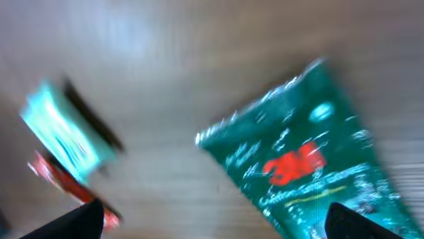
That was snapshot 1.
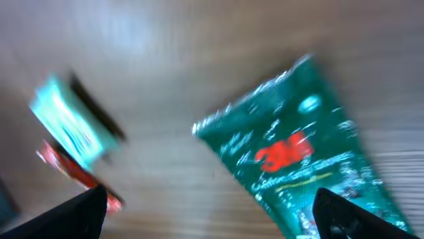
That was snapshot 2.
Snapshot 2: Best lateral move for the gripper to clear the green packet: left.
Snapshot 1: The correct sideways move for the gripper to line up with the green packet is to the right.
